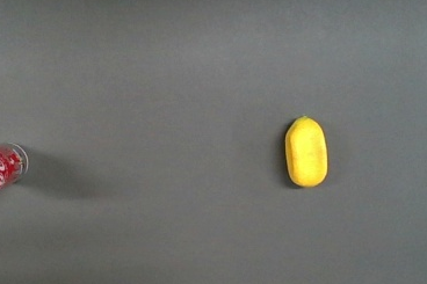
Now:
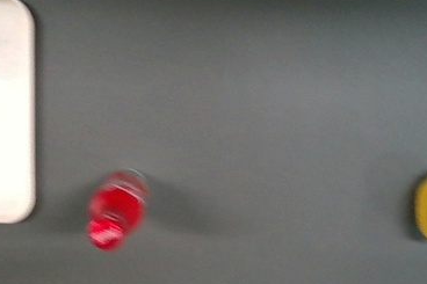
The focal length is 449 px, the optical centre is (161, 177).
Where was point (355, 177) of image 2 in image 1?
[222, 131]
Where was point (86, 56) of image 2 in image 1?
out of view
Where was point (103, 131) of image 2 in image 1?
out of view
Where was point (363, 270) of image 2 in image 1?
[243, 220]
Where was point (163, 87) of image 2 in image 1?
[28, 63]
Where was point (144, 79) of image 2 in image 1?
[10, 57]
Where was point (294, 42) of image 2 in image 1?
[145, 8]
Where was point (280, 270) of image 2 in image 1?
[163, 227]
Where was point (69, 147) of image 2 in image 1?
out of view
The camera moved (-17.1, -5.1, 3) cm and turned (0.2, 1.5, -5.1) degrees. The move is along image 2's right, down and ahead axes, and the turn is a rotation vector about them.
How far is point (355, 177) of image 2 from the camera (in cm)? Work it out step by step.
Match in image 1: (222, 131)
Lens distortion: small
Corrected for the turn = (222, 131) rotated by (-0.2, -1.5, 5.1) degrees = (214, 138)
Parallax in x = 214 - 355 = -141 px
Pixels from centre = 214 - 161 = 53 px
Depth = (focal length × move right - pixels from centre × move ahead) / parallax = (449 × (-17.1) - 53 × 3) / (-141) = (-7677.9 - 159) / (-141) = -7836.9 / (-141) = 55.6 cm
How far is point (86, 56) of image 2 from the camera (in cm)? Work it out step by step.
Match in image 1: out of view, so can't triangulate
Depth by eye ≈ 52.6 cm
